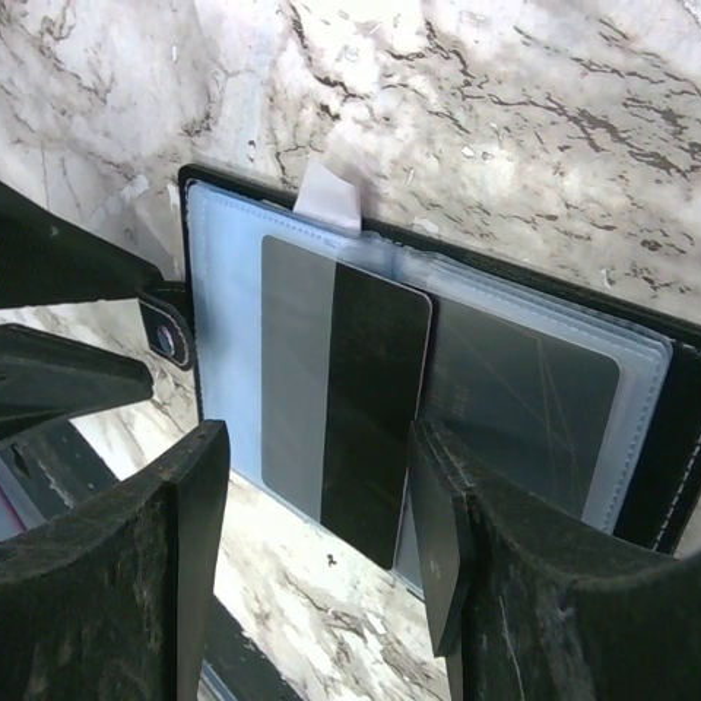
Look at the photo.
Input: What lateral offset do the fingertips have to make up to be aligned with the black credit card @ (346, 320), in millimetres?
Output: 7 millimeters to the right
Input: How far forward must the end effector still travel before its fingertips draw even with the black credit card @ (346, 320), in millimetres?
Output: 29 millimeters
